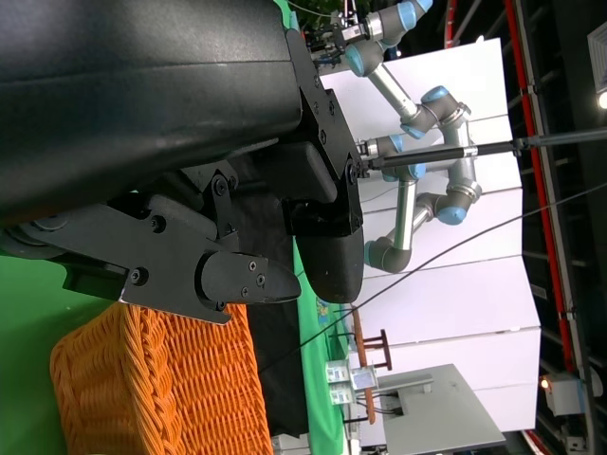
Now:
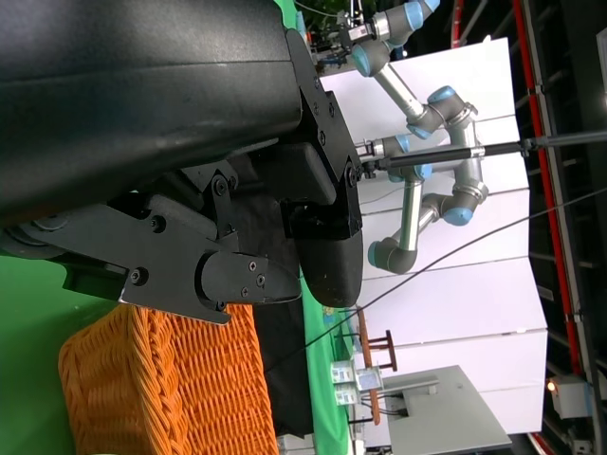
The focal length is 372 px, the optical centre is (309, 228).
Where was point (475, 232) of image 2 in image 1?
[469, 231]
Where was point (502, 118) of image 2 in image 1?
[494, 118]
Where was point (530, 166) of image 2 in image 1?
[523, 165]
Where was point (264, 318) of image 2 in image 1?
[257, 319]
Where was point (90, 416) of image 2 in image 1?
[82, 417]
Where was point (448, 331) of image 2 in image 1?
[442, 330]
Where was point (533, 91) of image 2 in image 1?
[526, 91]
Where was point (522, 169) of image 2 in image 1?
[514, 168]
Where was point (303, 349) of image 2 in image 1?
[298, 349]
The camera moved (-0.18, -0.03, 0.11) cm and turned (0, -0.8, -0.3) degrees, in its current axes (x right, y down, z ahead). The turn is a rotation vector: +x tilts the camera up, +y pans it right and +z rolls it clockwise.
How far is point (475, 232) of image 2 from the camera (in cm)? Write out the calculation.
Same point in image 1: (469, 231)
Lens distortion: small
With the camera's turn undone = (469, 231) rotated by (0, 0.8, 0.3) degrees = (475, 232)
Disparity in x = 475 - 475 = 0 px, too small to triangulate
Estimated depth ≈ 202.7 cm
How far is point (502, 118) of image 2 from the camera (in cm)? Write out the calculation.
Same point in image 1: (494, 118)
Lens distortion: small
With the camera's turn undone = (494, 118) rotated by (0, 0.8, 0.3) degrees = (501, 118)
Disparity in x = 501 - 502 = -1 px, too small to triangulate
Estimated depth ≈ 189.9 cm
